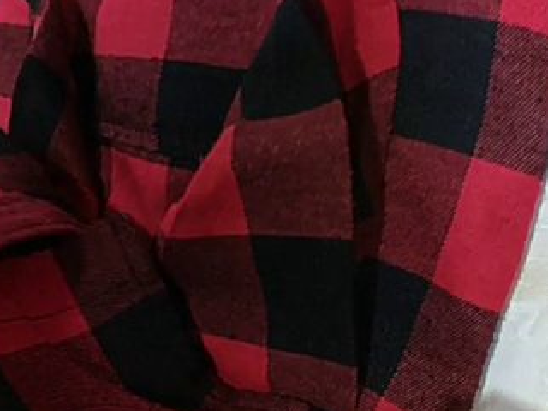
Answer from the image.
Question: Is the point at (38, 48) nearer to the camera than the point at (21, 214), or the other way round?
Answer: point at (21, 214)

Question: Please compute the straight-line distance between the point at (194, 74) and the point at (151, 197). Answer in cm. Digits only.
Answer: 4.7

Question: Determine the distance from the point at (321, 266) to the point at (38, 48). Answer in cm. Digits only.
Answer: 14.9

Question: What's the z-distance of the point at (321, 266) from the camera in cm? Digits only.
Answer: 16.3

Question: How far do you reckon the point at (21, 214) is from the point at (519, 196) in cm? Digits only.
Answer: 15.2

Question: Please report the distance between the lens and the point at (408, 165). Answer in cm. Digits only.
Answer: 16.2

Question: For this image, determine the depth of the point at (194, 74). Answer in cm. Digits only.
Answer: 19.5

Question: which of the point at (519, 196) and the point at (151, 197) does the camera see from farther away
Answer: point at (151, 197)

